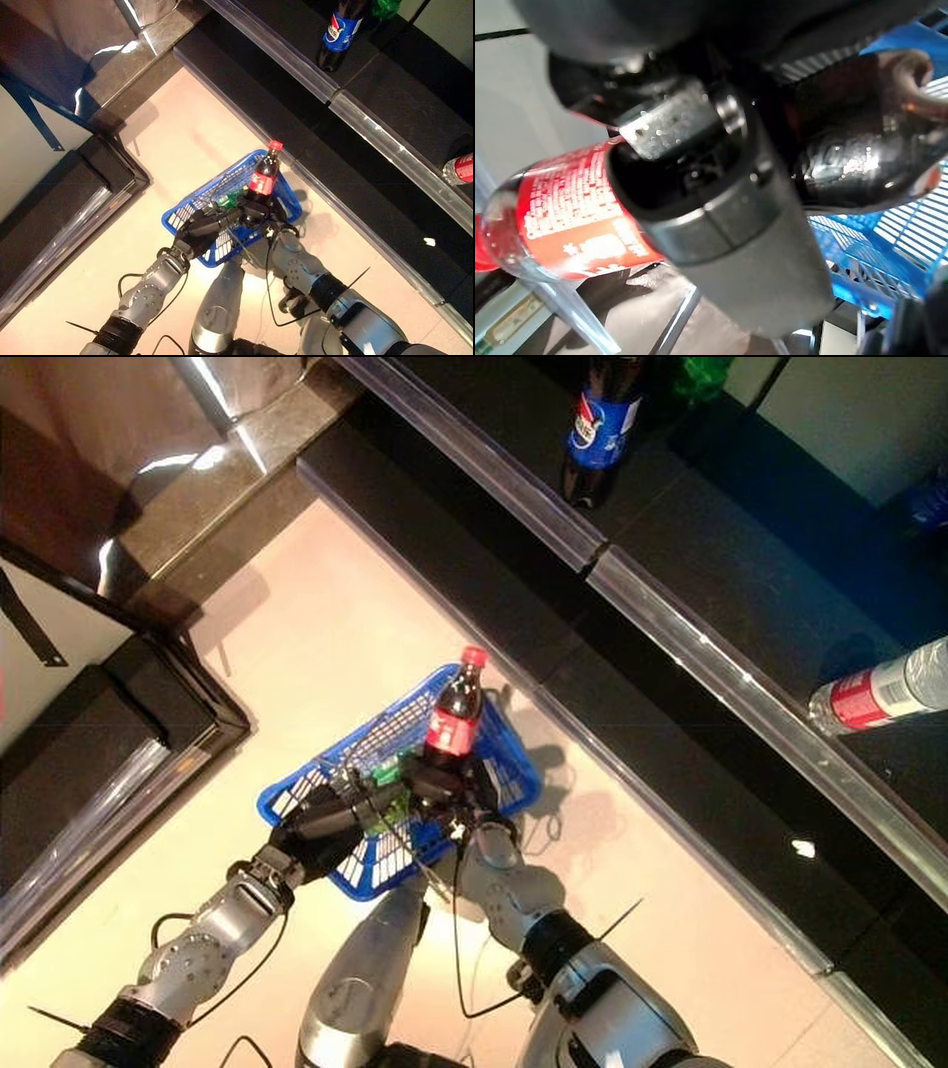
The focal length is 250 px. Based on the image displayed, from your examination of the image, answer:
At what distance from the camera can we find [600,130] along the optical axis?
701 mm

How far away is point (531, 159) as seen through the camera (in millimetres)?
581

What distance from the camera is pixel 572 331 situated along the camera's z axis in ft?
1.608

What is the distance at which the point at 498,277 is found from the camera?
0.465m

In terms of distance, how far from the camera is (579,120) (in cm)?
68.1

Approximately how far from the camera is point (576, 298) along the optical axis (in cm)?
50.9

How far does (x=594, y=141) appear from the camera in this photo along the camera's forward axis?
2.222 ft
